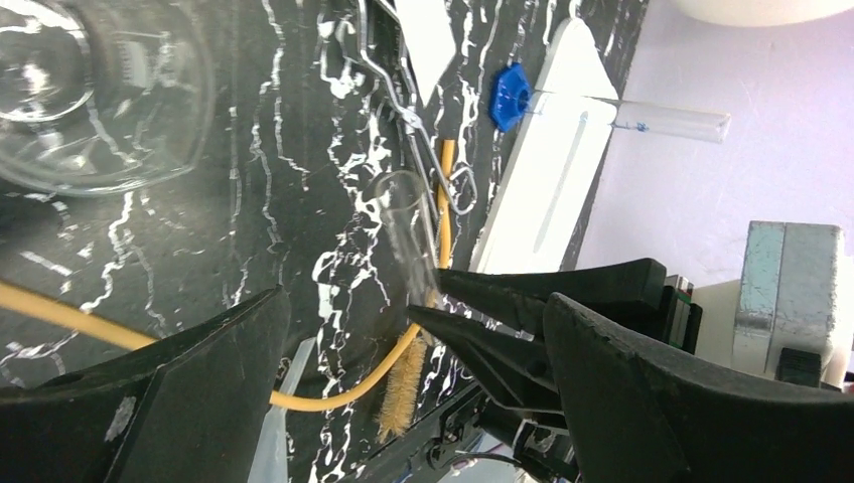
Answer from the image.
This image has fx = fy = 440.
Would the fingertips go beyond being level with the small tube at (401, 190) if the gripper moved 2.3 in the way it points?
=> No.
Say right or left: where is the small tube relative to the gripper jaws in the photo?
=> Left.
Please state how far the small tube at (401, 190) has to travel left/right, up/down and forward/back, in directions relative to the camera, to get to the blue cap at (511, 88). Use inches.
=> Right 3.5 in, up 3.7 in, forward 2.3 in.
